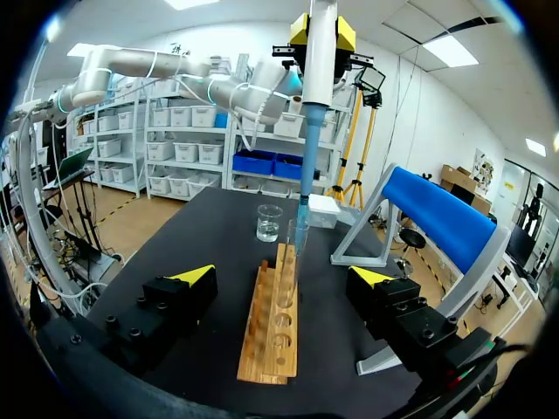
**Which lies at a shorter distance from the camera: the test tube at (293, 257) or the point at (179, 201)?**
The nearer one is the test tube at (293, 257).

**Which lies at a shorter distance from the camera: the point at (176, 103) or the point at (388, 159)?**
The nearer one is the point at (176, 103).

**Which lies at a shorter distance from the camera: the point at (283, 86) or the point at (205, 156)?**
The nearer one is the point at (283, 86).

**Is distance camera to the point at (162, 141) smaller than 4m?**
yes

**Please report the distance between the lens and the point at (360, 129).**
It's about 2.12m away.

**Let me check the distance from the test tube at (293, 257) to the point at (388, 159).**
That's roughly 2.71m.

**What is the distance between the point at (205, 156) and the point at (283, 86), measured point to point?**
~1.83m

